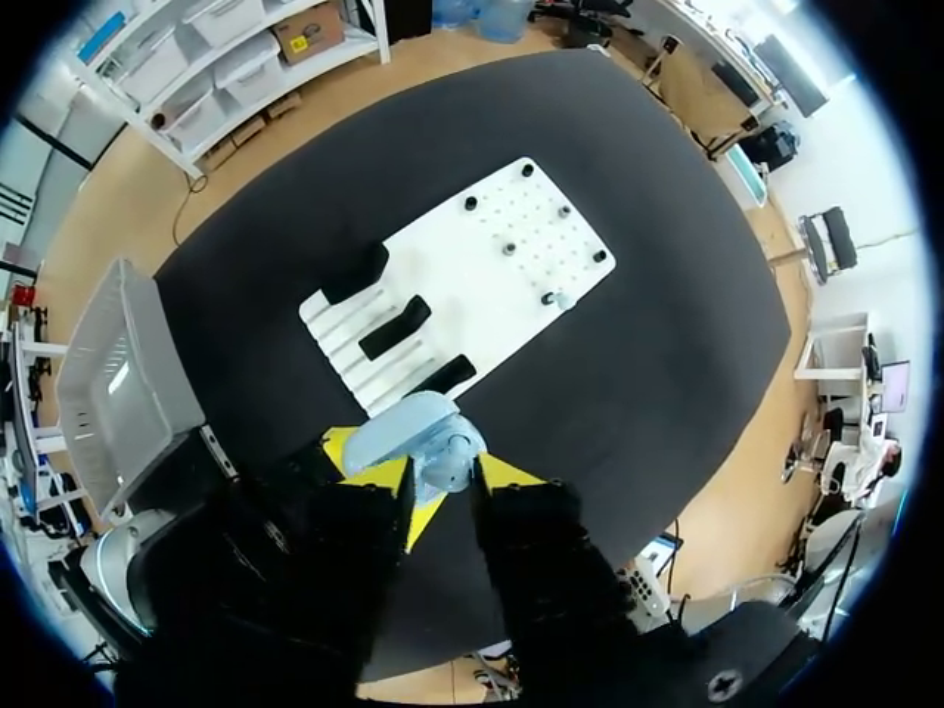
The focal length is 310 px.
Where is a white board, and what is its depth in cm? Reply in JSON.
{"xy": [483, 291], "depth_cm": 28.8}
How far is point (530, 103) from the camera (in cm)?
31.1
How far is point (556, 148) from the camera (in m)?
0.309
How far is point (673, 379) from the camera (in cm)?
30.2
